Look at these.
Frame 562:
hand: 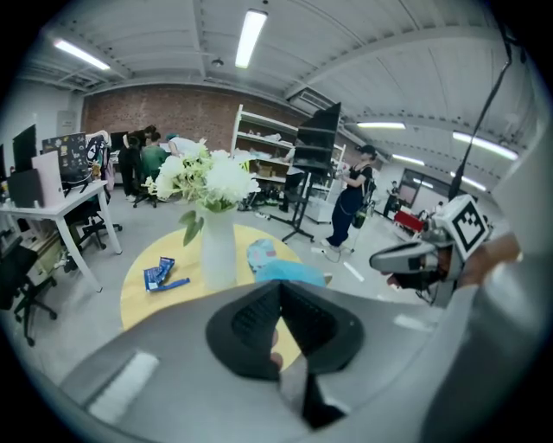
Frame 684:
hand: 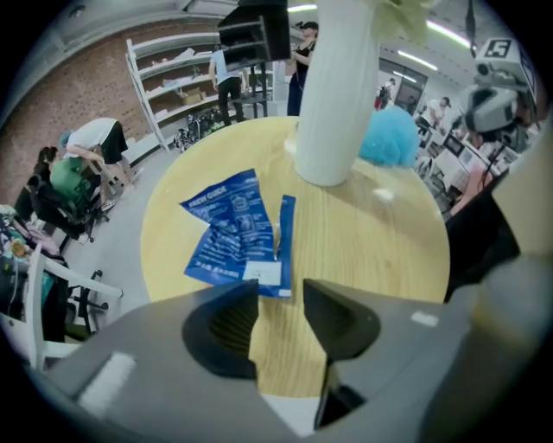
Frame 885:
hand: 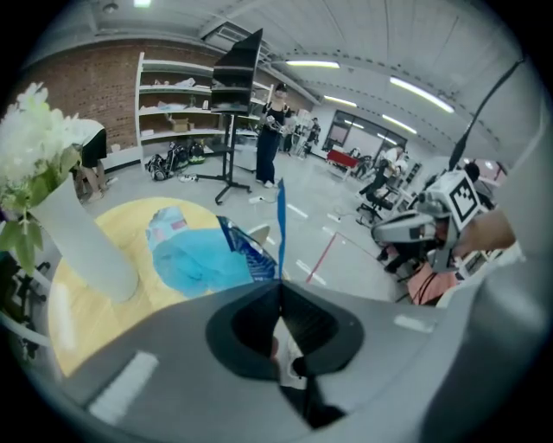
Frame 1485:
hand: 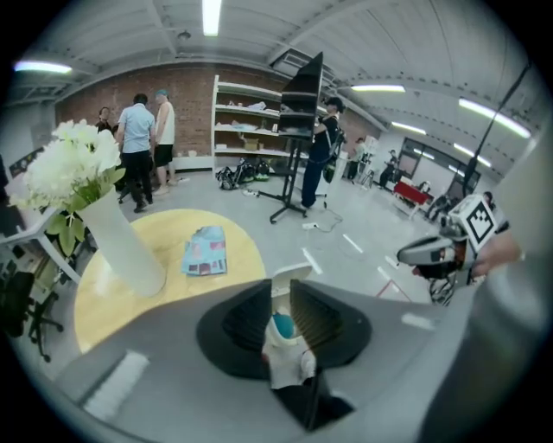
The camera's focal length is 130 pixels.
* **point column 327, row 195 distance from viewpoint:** 2776 mm
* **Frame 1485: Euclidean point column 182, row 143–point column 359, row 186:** 5193 mm
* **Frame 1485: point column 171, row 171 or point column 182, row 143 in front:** point column 171, row 171
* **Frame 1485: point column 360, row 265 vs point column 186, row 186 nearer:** point column 360, row 265
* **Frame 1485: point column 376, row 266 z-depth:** 1270 mm
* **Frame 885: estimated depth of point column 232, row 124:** 2613 mm
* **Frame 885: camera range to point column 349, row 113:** 4732 mm
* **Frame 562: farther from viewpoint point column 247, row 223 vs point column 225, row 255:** point column 247, row 223
